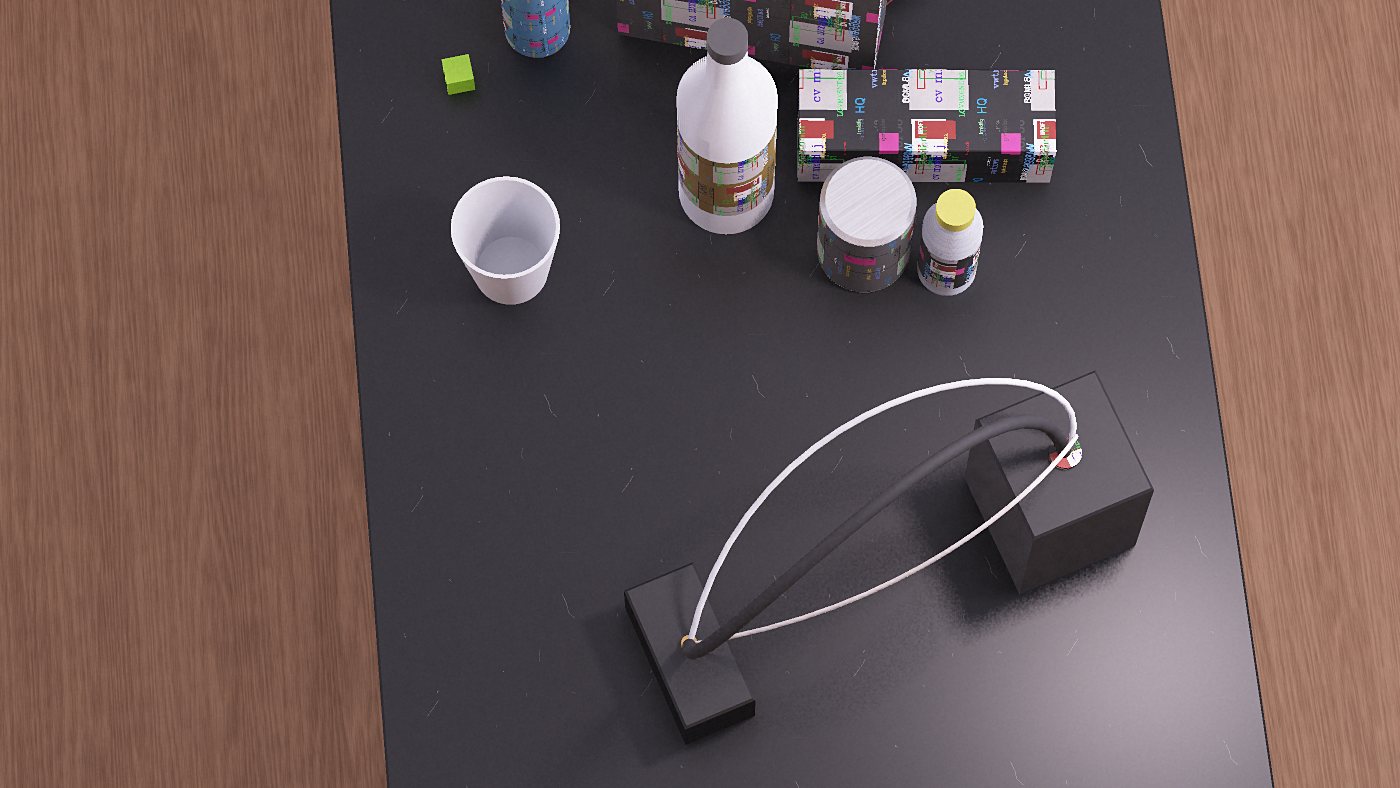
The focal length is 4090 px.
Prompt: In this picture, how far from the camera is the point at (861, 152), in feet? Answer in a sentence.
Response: The camera is 10.5 ft from the point at (861, 152).

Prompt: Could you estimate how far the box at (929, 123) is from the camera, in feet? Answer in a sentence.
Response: It's roughly 10.5 ft from the lens.

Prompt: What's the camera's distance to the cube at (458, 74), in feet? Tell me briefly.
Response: 10.7 ft.

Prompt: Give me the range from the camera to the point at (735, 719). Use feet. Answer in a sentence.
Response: That's 10.2 ft.

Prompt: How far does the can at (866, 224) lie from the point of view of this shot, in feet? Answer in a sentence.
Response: The camera is 10.2 ft from the can at (866, 224).

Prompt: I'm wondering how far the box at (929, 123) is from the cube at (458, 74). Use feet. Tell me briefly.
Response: approx 1.2 ft

